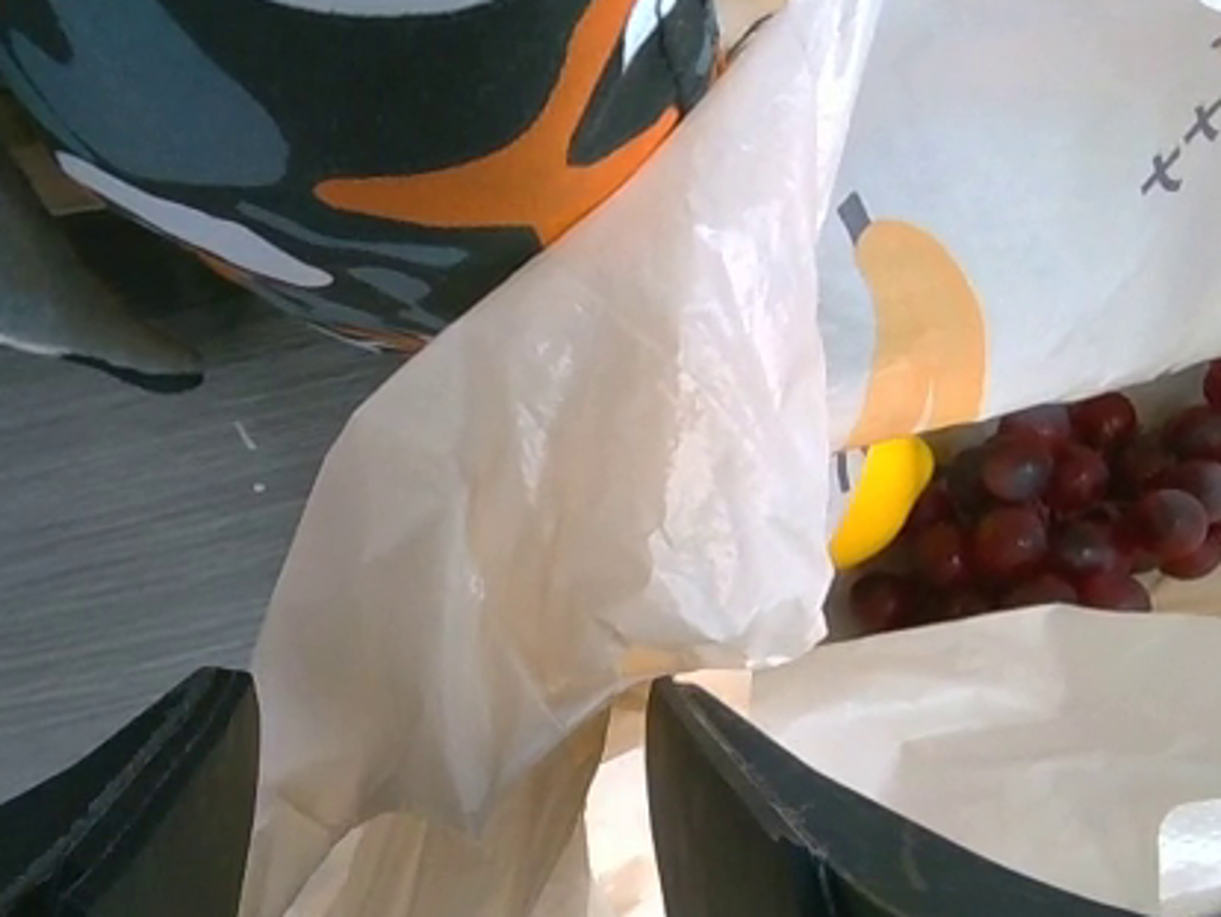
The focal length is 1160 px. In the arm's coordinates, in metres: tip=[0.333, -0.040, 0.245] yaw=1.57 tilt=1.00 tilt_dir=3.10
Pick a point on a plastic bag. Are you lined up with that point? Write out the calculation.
Plastic bag: at (567, 514)
Where the gripper would land if lowered straight down: (448, 699)
Gap right in the picture ≈ 0.013 m
Gap up in the picture ≈ 0.020 m
Picture right, in the arm's axes = (cos(yaw), sin(yaw)) = (cos(1.57), sin(1.57)) = (0.001, 1.000)
Picture up, in the arm's axes = (-sin(yaw), cos(yaw)) = (-1.000, 0.001)
Move = gap right · picture right + gap up · picture up = 0.013 · (0.001, 1.000) + 0.020 · (-1.000, 0.001) = (-0.020, 0.013) m
Goal = tip + move = (0.333, -0.040) + (-0.020, 0.013) = (0.313, -0.027) m
Length of the move = √((-0.020)² + 0.013²) = 0.024 m
Lined up (within 0.02 m)? 0.024 ≥ 0.02, so no
